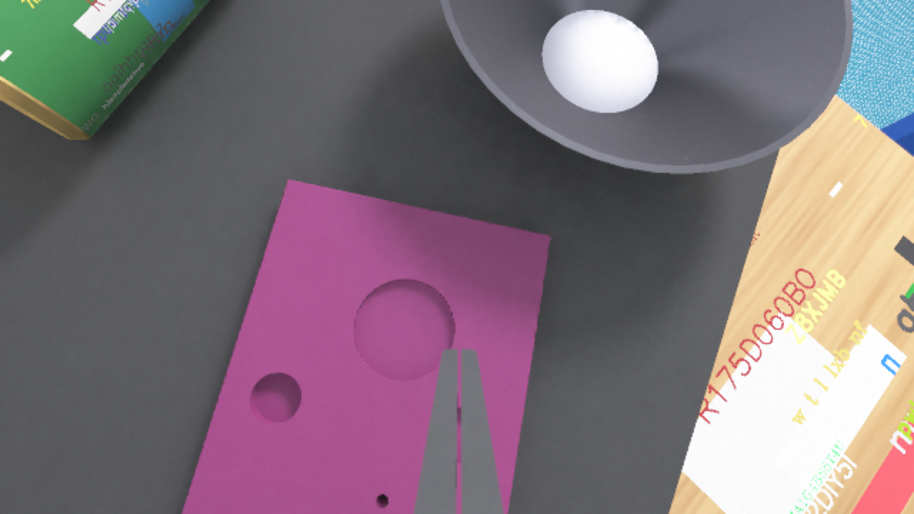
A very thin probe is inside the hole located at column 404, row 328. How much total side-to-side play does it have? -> 4.0 centimeters
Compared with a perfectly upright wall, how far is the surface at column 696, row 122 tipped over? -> 46 degrees
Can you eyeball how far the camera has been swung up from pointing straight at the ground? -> 14 degrees
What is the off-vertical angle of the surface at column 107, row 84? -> 7 degrees
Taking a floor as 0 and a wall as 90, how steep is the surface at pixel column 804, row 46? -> 45 degrees
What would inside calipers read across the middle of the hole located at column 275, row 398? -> 1.9 centimeters
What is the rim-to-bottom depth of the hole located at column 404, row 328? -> 0.3 centimeters
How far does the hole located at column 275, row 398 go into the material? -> 0.6 centimeters
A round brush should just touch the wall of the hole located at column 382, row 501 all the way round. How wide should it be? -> 0.5 centimeters
